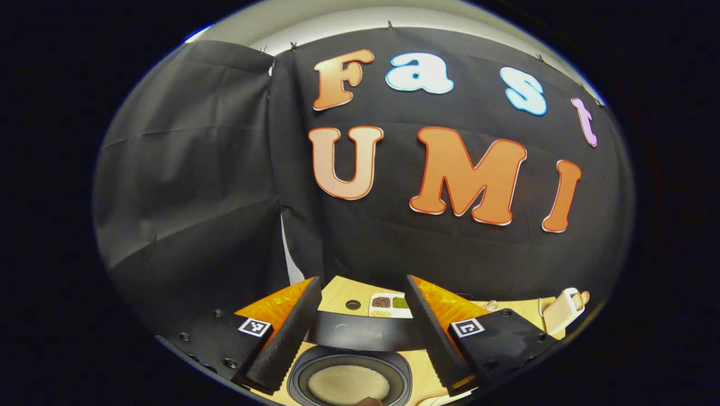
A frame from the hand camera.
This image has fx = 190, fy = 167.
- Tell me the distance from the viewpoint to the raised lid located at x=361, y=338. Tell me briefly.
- Maybe 10.6 cm.
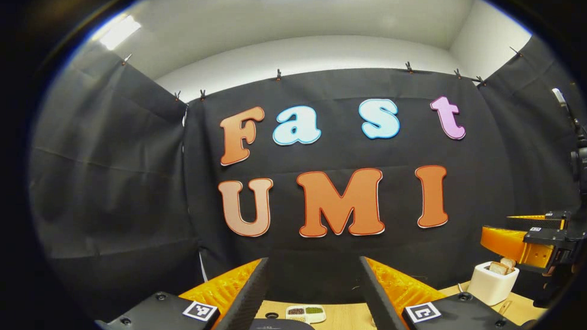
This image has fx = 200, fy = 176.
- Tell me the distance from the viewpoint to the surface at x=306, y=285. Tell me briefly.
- Maybe 68.5 cm.
